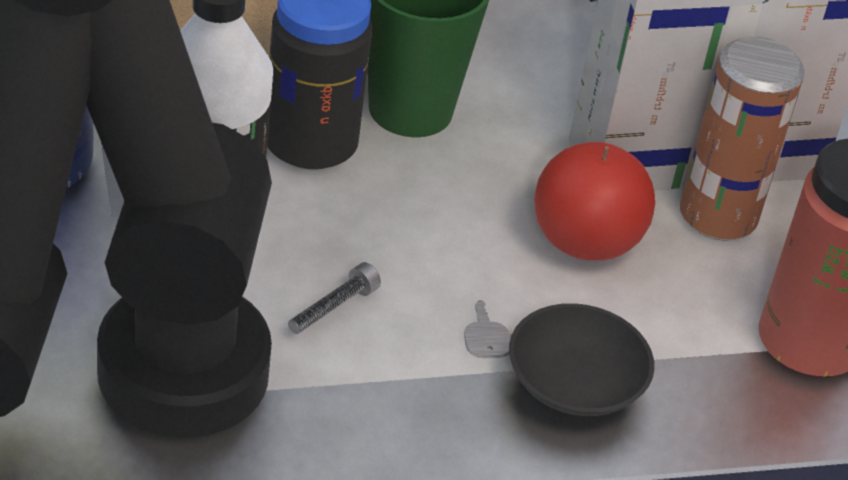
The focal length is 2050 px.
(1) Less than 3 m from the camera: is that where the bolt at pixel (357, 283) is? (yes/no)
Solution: yes
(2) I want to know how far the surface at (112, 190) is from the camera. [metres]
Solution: Around 1.31 m.
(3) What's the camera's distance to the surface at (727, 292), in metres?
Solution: Somewhere near 1.31 m.
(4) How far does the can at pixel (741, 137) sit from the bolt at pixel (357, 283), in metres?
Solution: 0.26 m
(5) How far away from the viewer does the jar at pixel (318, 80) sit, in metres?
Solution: The depth is 1.29 m.
